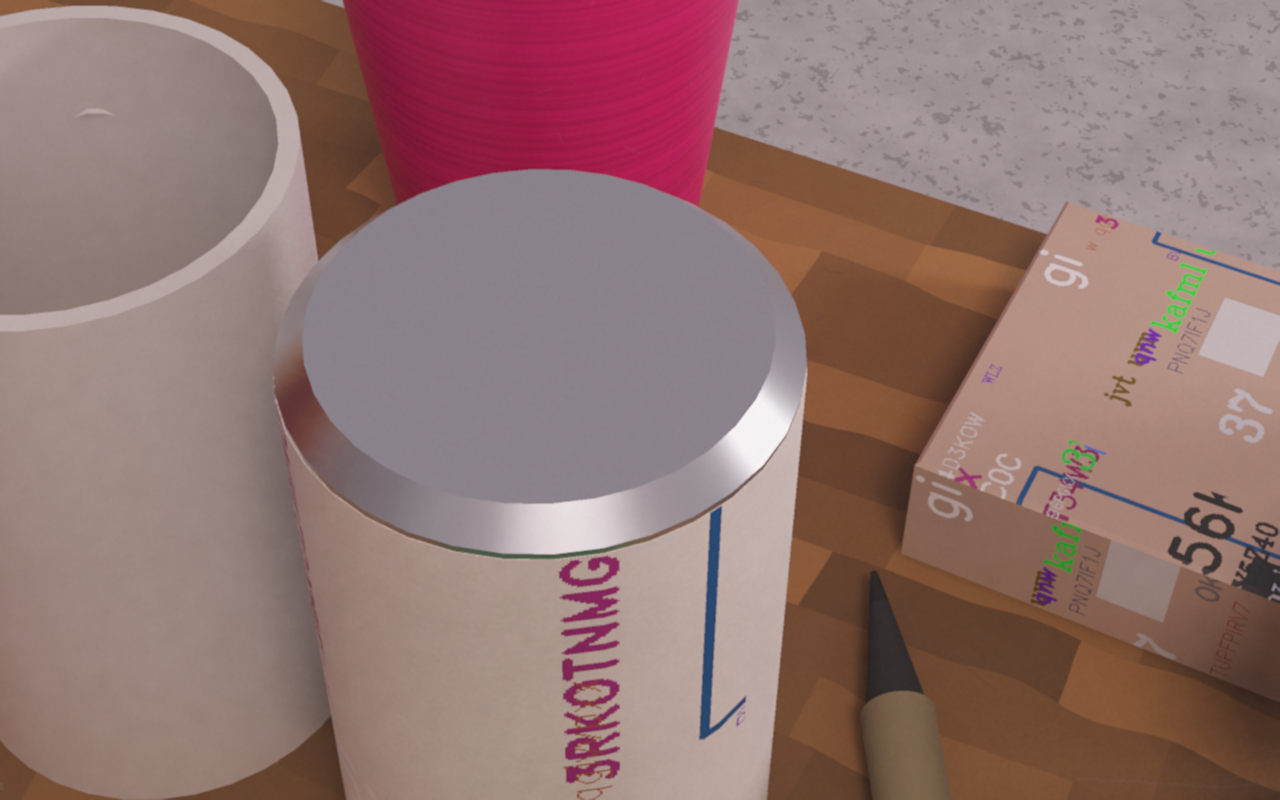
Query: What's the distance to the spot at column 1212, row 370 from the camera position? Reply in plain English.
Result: The z-distance from the camera to the spot at column 1212, row 370 is 383 mm.
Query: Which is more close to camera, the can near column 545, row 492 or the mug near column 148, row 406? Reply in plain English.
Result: Of the two, the can near column 545, row 492 and the mug near column 148, row 406, the one nearest the camera is the can.
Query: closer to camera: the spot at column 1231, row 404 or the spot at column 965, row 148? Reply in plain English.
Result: The spot at column 1231, row 404 and the spot at column 965, row 148 differ in depth, and the closer of them is the spot at column 1231, row 404.
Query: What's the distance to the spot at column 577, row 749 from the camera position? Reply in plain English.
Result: Along the camera's viewing axis, the spot at column 577, row 749 is 264 mm out.
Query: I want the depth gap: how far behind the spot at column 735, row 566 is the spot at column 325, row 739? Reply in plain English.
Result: Compared with the spot at column 735, row 566, the spot at column 325, row 739 is farther from the lens by 105 mm.
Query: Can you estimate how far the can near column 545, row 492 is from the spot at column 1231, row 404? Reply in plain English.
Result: Measured point to point, the spot at column 1231, row 404 and the can near column 545, row 492 are 184 mm apart.
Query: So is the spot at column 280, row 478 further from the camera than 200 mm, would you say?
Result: yes
